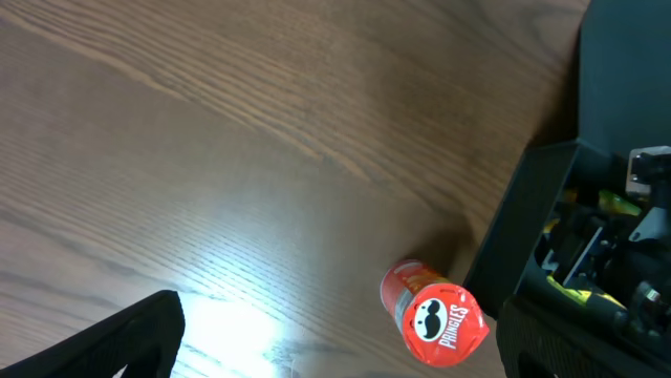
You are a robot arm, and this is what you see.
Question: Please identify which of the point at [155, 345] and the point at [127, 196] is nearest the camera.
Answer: point at [155, 345]

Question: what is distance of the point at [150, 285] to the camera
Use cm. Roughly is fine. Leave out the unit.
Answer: 37

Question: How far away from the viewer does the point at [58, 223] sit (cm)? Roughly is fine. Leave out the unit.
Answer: 36

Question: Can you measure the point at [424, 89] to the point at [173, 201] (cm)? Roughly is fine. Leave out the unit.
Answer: 30

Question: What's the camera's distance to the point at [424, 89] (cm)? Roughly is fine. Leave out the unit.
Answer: 38

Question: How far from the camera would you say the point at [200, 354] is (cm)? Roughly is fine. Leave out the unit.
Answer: 37

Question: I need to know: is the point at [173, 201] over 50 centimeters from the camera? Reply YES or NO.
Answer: NO.

